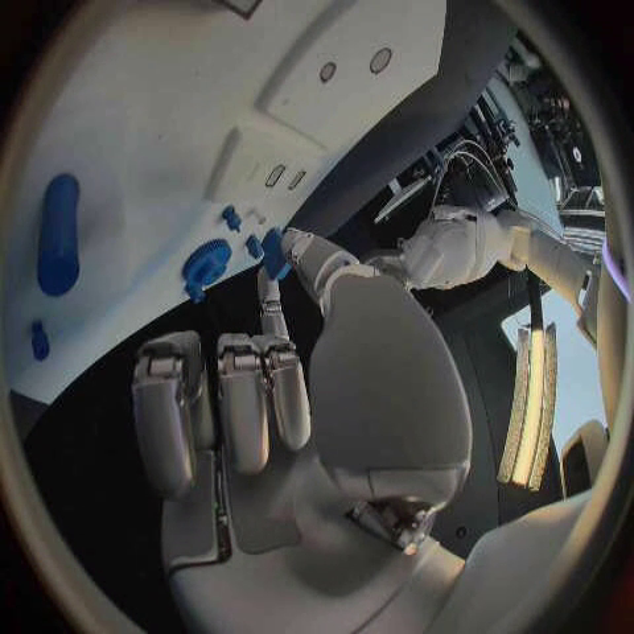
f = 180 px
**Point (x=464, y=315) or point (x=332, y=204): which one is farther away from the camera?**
point (x=464, y=315)

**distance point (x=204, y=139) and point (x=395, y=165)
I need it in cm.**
46.9 centimeters

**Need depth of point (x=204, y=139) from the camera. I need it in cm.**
7.3 centimeters

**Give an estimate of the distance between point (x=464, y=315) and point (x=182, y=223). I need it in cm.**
263.8 centimeters

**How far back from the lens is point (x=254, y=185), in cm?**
13.7 centimeters

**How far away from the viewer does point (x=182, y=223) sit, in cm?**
11.4 centimeters

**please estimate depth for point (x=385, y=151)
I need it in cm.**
25.4 centimeters

